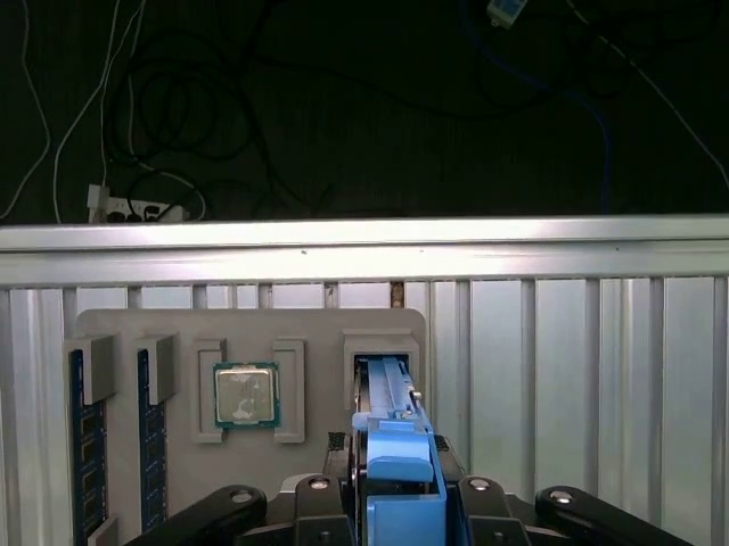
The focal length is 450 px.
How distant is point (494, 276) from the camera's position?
0.273m

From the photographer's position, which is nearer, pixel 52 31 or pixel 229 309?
pixel 229 309

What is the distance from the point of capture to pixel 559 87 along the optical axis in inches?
42.75

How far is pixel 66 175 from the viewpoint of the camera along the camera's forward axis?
3.624 ft

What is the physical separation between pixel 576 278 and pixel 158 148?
1089 millimetres

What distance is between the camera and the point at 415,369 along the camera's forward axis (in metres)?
0.231

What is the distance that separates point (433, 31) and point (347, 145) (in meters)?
0.343

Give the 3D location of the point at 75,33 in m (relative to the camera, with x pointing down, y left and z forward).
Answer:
(-0.604, 0.709, 1.093)

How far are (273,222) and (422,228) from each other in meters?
0.089

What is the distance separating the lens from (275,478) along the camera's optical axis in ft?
0.877

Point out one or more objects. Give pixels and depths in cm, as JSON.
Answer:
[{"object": "disk", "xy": [393, 437], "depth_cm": 12.9}, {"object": "grey parts tray", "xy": [252, 324], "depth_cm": 26.4}, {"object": "processor chip", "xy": [247, 394], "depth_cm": 25.3}]

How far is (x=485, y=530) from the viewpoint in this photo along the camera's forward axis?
88 millimetres

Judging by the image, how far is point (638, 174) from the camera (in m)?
1.099

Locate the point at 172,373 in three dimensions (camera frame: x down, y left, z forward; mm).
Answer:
(55, 111, 259)

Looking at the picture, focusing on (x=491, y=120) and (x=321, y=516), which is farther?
(x=491, y=120)

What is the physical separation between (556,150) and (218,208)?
33.03 inches

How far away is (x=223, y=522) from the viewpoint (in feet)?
0.306

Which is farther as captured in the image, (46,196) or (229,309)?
(46,196)
